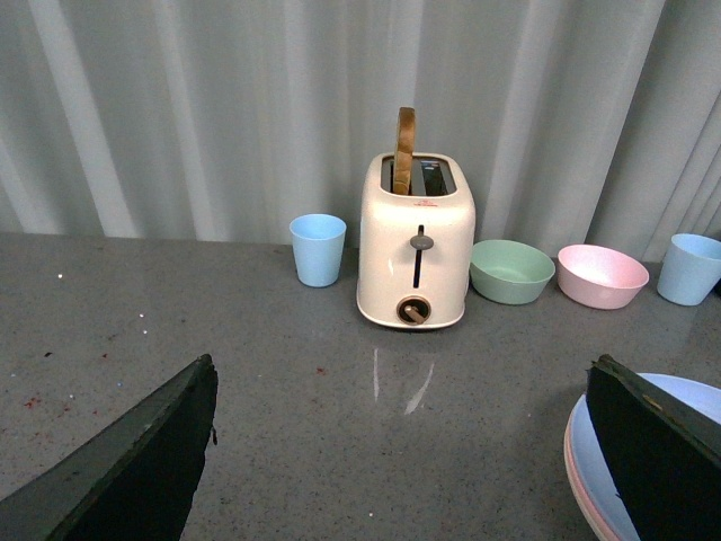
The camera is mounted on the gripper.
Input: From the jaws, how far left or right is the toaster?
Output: right by 5.2 cm
